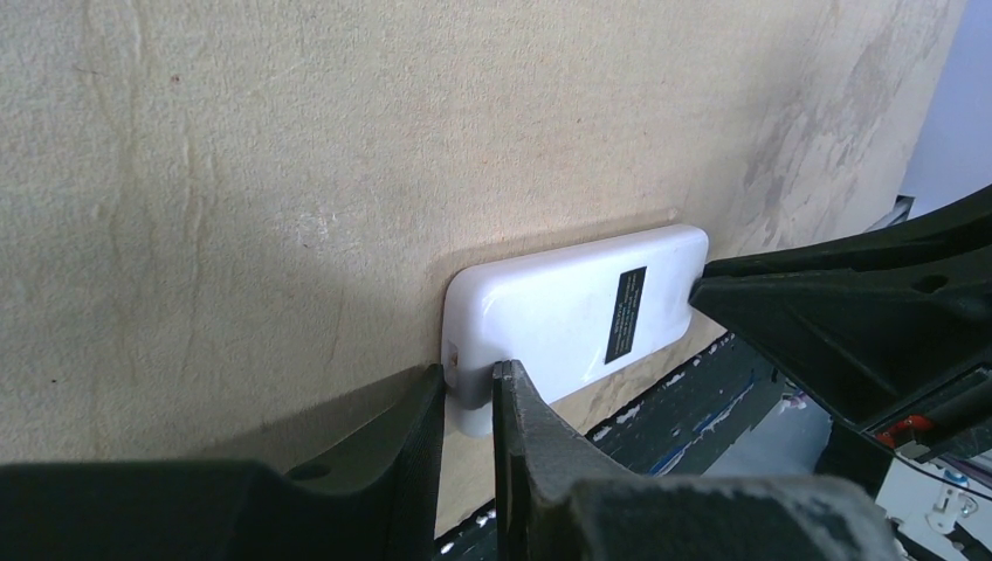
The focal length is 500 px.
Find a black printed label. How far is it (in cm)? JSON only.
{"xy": [632, 279], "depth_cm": 18.2}
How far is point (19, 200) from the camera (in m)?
0.078
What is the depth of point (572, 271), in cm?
15.7
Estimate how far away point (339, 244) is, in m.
0.117
